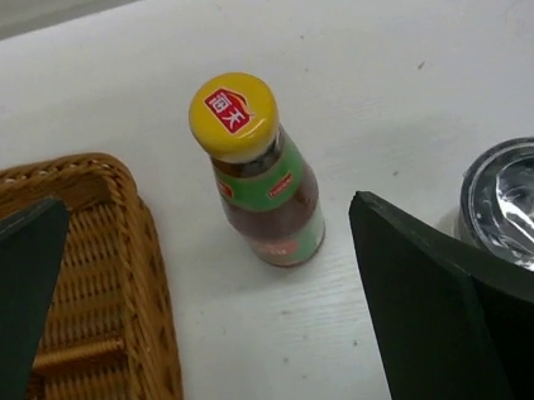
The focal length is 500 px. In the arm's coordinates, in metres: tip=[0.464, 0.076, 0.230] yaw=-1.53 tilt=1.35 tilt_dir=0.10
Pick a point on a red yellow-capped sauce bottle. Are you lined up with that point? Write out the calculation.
Red yellow-capped sauce bottle: pixel (258, 176)
Going straight down, the gripper lands at: (290, 308)
Error right in the image: about 0.008 m, ignoring height (the point only appears left of the landing spot because of the viewpoint)
Error up in the image: about 0.029 m
Image right, in the arm's axes = (cos(yaw), sin(yaw)) = (cos(-1.53), sin(-1.53)) = (0.041, -0.999)
Image up, in the arm's axes = (-sin(yaw), cos(yaw)) = (0.999, 0.041)
Move = error right * image right + error up * image up = 0.008 * (0.041, -0.999) + 0.029 * (0.999, 0.041) = (0.029, -0.007) m
New position = tip + move = (0.464, 0.076) + (0.029, -0.007) = (0.493, 0.069) m
Length of the move = sqrt(0.029^2 + (-0.007)^2) = 0.030 m
Lined up (within 0.02 m)? 0.030 >= 0.02, so no
